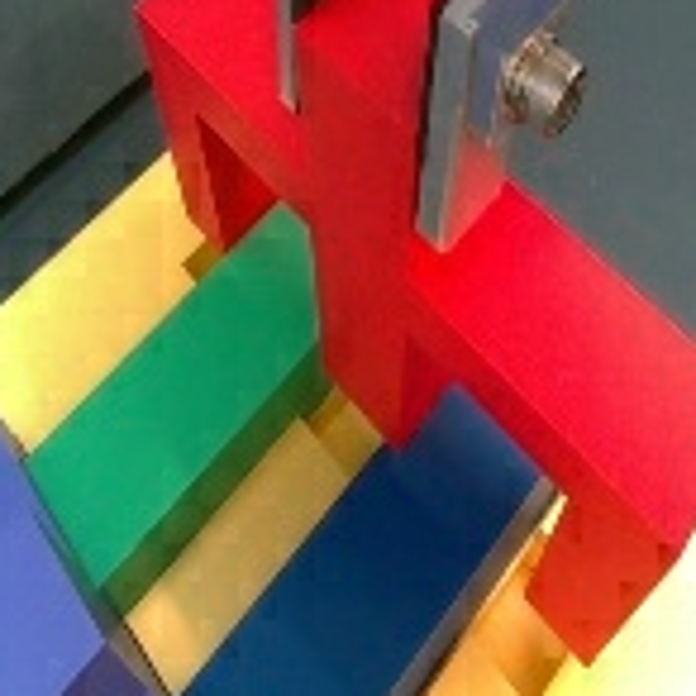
Which is closest to the camera between the spot at <40, 293> and the spot at <207, 183>?

Checking the spot at <40, 293> against the spot at <207, 183>, the one with less depth is the spot at <207, 183>.

Which is closest to the camera between the spot at <340, 88> and the spot at <145, 278>?

Checking the spot at <340, 88> against the spot at <145, 278>, the one with less depth is the spot at <340, 88>.

Which is closest to the camera between the spot at <269, 302> and the spot at <455, 250>?

Checking the spot at <269, 302> against the spot at <455, 250>, the one with less depth is the spot at <455, 250>.

